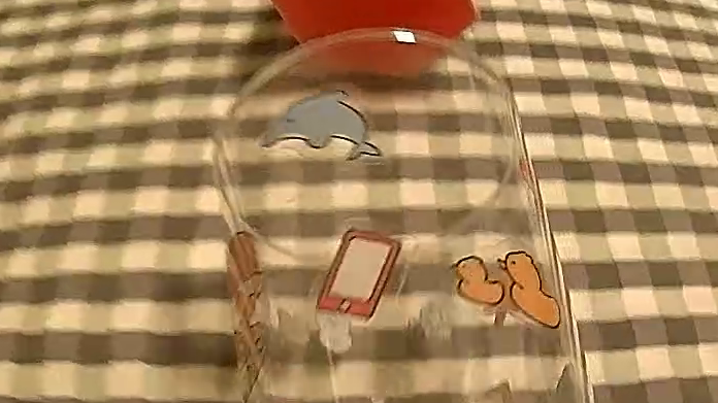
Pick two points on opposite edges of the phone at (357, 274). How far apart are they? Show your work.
Real size ≈ 1.3 cm
Opposite edges: (342, 312), (375, 233)
Size in pixels = √((375 - 342)² + (312 - 233)²) = 86 px
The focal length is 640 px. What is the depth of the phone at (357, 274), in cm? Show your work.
Distance from the camera = focal length · real size / size in pixels = 640 · 1.3 / 86 = 9.7 cm
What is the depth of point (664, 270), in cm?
18.2
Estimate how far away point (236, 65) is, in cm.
20.5
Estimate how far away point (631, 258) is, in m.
0.183
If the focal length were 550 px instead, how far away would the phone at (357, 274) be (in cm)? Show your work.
Distance from the camera = focal length · real size / size in pixels = 550 · 1.3 / 86 = 8.3 cm
